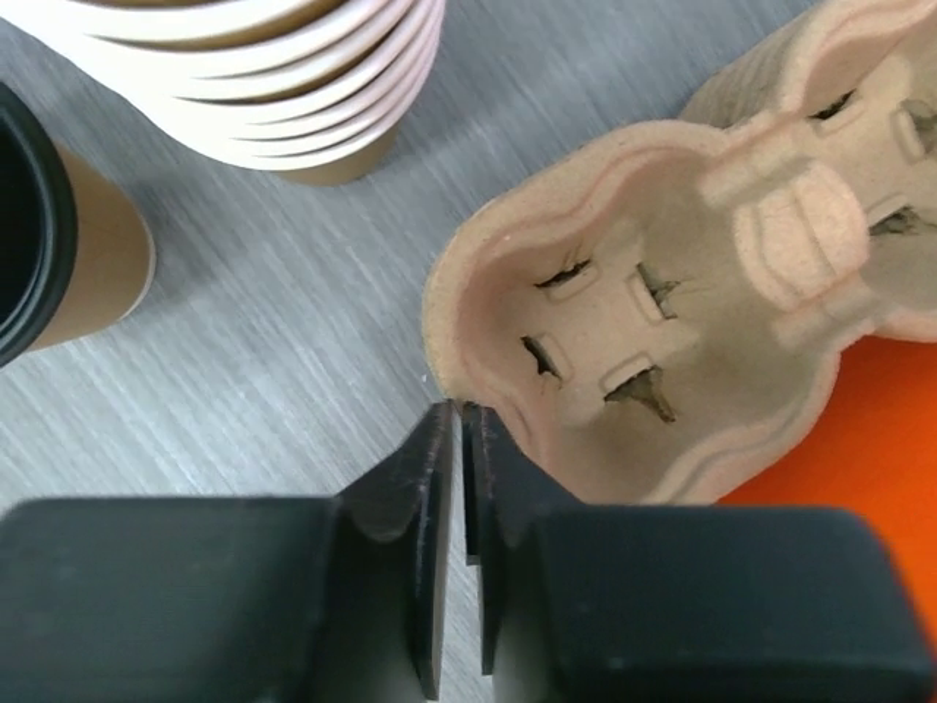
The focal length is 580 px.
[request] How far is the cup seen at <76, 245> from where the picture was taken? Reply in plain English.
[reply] It's 14.9 cm away.
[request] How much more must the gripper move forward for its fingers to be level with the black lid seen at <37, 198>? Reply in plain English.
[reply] About 3.7 cm.
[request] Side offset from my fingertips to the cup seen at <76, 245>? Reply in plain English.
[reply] Close to 10.1 cm left.
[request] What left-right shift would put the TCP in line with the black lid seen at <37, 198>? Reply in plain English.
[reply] Roughly 10.6 cm left for the black lid seen at <37, 198>.
